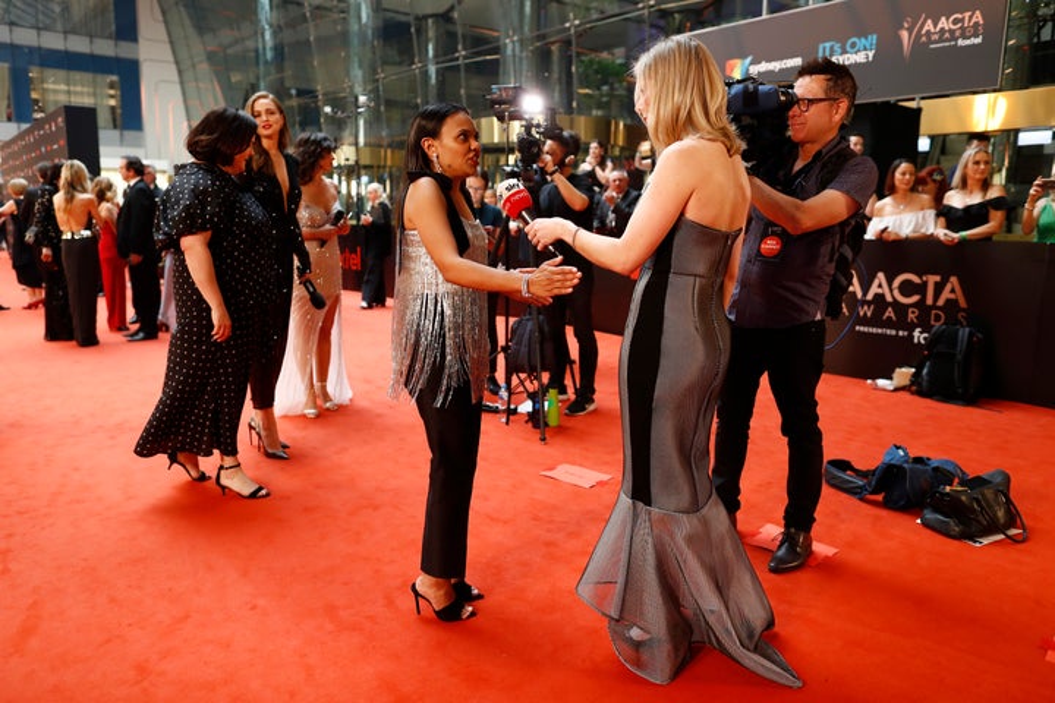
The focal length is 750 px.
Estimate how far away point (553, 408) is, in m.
4.629
